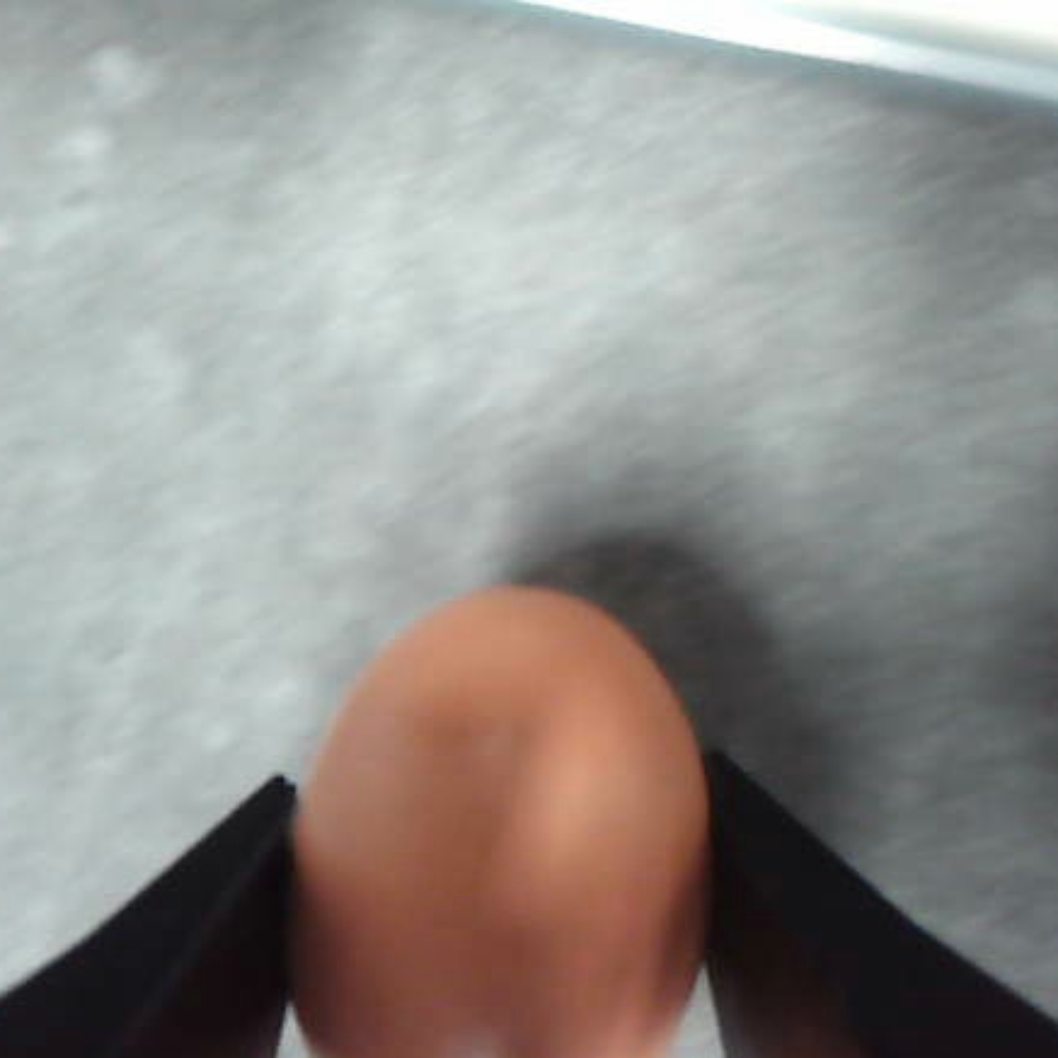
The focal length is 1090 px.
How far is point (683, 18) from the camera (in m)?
0.131
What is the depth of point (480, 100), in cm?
14.2
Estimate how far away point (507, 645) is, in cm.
10.7
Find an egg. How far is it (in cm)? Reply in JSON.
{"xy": [502, 906], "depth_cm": 9.3}
